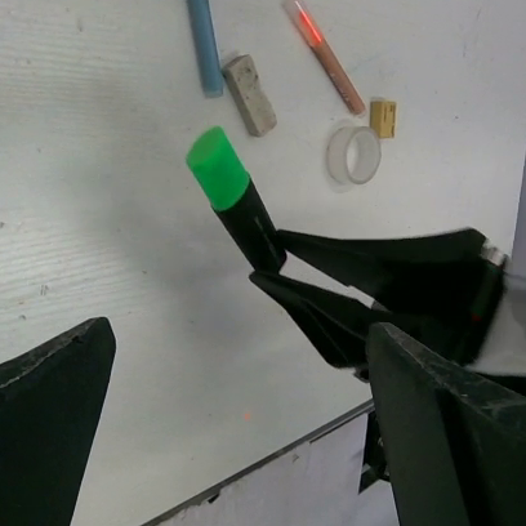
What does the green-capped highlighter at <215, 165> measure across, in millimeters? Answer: Maybe 24mm.
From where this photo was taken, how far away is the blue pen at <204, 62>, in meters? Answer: The camera is 0.329m from the blue pen at <204, 62>.
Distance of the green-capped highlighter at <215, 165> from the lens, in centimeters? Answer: I'd say 23.6cm.
